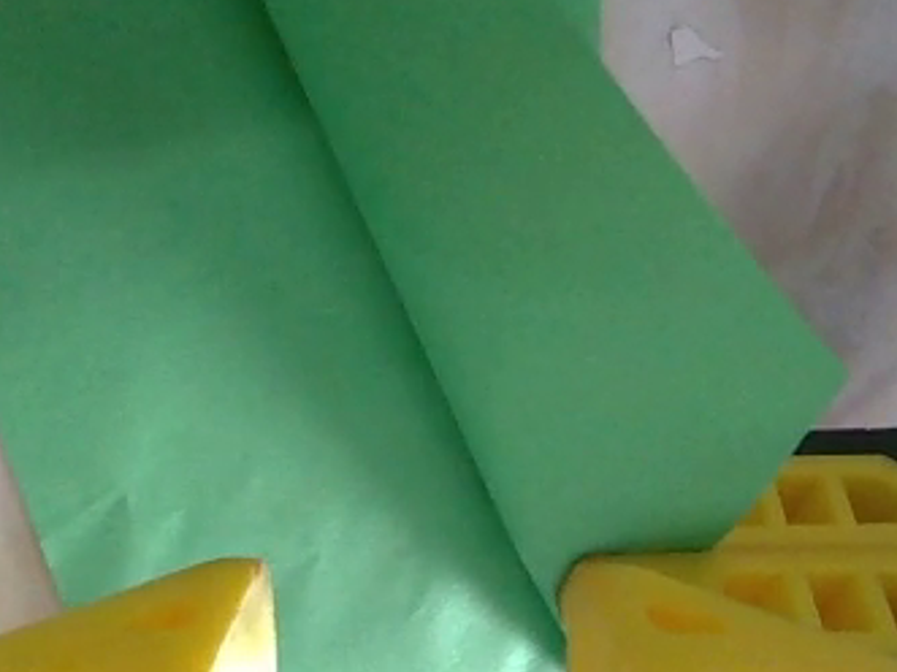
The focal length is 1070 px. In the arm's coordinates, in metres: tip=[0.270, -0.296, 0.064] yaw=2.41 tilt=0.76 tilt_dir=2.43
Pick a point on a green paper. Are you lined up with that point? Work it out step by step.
Green paper: pixel (199, 364)
Spot straight below the gripper: (136, 383)
Gap right in the image: about 0.009 m
Gap up in the image: about -0.001 m
Image right, in the arm's axes = (cos(yaw), sin(yaw)) = (cos(2.41), sin(2.41)) = (-0.744, 0.668)
Image up, in the arm's axes = (-sin(yaw), cos(yaw)) = (-0.668, -0.744)
Move = gap right * image right + gap up * image up = 0.009 * (-0.744, 0.668) + (-0.001) * (-0.668, -0.744) = (-0.006, 0.007) m
New position = tip + move = (0.270, -0.296) + (-0.006, 0.007) = (0.264, -0.289) m
Length of the move = sqrt((-0.006)^2 + 0.007^2) = 0.009 m
Lined up (within 0.02 m)? 0.009 < 0.02, so yes
